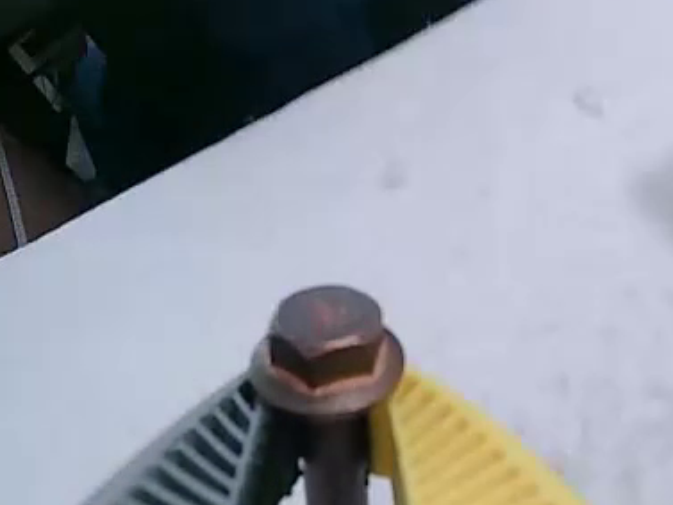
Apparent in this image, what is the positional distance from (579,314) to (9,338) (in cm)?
30.4

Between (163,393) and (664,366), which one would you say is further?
(163,393)

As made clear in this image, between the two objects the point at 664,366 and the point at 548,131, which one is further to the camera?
the point at 548,131

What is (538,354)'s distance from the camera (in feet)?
1.101

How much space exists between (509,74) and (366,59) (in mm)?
114

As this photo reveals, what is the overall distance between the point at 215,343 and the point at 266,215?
0.264 feet

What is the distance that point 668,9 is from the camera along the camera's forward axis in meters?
0.428

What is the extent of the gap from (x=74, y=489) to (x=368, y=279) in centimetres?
16.5

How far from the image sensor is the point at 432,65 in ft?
1.531

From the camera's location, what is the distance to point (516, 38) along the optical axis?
45.4 cm

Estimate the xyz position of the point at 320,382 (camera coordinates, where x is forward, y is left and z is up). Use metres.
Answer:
(0.109, 0.002, -0.017)

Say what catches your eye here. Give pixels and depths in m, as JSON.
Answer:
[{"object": "copper bolt", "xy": [334, 477], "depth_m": 0.117}]

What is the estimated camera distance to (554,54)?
43.6 centimetres

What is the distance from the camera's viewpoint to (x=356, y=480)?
0.388ft

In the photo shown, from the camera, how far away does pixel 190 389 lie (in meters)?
0.387

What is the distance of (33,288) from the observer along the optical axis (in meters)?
0.471

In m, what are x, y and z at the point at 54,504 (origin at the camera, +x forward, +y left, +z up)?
(0.374, 0.127, -0.114)

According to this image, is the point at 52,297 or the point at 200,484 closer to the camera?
the point at 200,484
